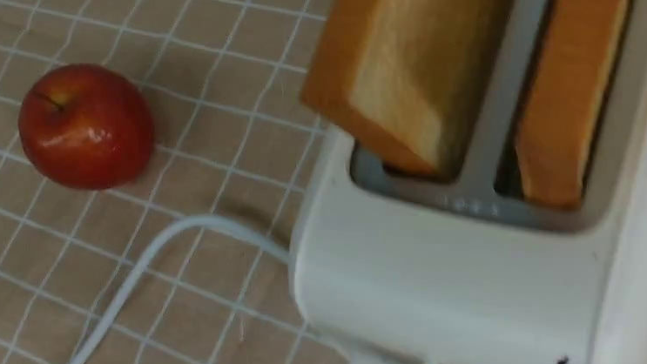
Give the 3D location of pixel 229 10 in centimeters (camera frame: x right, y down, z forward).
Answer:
(-6.5, -12.0, 56.8)

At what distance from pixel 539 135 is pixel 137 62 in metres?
0.415

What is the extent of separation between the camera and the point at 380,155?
10.54 inches

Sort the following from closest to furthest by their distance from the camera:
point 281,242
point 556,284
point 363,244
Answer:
point 556,284 → point 363,244 → point 281,242

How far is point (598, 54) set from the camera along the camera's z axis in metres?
0.230

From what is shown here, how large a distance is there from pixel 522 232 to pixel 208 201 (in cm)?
30.6

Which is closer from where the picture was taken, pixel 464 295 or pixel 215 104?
pixel 464 295

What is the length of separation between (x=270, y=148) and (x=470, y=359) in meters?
0.294

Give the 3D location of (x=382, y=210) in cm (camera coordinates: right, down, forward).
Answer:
(2.0, 0.9, 26.3)

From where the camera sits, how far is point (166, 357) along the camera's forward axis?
49.3 cm

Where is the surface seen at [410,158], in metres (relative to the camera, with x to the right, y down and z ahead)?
(0.029, -0.008, 0.265)

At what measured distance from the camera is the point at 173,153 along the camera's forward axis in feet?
1.756

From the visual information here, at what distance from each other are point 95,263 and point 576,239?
1.259 ft

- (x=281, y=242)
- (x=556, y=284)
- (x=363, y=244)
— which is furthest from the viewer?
(x=281, y=242)

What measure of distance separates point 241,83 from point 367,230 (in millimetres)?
293

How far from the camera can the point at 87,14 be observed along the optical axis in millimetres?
628

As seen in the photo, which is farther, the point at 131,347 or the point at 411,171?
the point at 131,347

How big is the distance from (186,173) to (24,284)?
0.468 feet

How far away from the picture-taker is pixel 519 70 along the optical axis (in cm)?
26.4

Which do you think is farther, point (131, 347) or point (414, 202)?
point (131, 347)

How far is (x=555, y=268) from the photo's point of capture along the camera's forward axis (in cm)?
23.0

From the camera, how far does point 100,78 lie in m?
0.500

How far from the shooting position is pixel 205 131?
20.94 inches
